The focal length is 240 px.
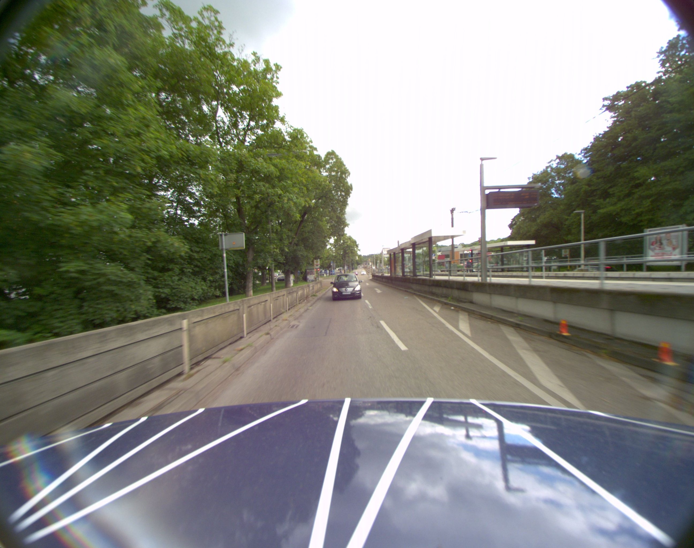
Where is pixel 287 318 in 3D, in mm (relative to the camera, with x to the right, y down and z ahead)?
(-2293, 1562, 9255)

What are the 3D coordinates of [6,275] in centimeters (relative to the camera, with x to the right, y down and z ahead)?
(-677, -3, 483)

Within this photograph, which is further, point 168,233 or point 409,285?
point 409,285

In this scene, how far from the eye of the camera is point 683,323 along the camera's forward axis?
3.28 meters

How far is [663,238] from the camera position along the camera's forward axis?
1194 cm

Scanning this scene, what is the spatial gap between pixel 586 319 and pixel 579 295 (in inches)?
24.2

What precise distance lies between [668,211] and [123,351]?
30296mm

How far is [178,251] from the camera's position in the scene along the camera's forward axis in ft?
19.4

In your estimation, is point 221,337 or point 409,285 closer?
point 221,337

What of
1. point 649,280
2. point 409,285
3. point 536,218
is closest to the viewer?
point 649,280

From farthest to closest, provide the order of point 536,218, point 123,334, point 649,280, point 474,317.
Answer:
point 536,218, point 649,280, point 474,317, point 123,334

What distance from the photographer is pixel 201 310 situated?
1009 cm

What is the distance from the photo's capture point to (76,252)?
4758 millimetres

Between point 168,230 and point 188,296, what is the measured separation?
2.98m

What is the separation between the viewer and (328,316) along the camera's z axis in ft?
32.8

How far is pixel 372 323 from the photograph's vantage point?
831 cm

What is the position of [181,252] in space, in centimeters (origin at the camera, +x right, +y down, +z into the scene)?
(-412, -59, 602)

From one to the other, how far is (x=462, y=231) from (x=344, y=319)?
321 inches

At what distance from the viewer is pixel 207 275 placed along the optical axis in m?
11.5

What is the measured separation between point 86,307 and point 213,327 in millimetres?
3462

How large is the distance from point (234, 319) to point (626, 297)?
771 centimetres

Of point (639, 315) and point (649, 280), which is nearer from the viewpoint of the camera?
point (639, 315)

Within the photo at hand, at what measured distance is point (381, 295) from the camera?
686 inches
